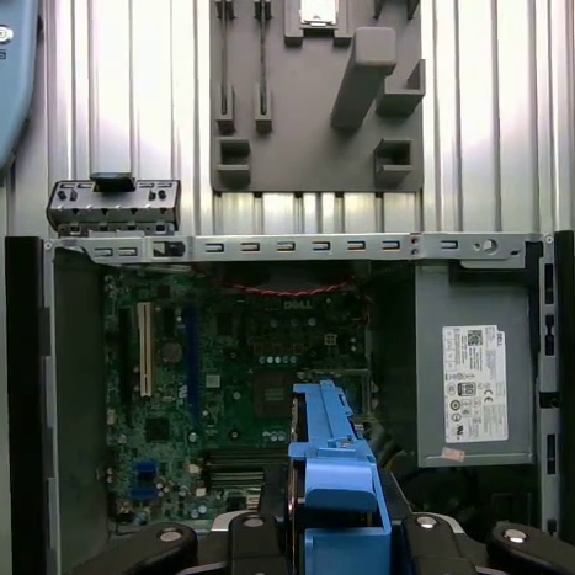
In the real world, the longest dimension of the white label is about 7.7 cm.
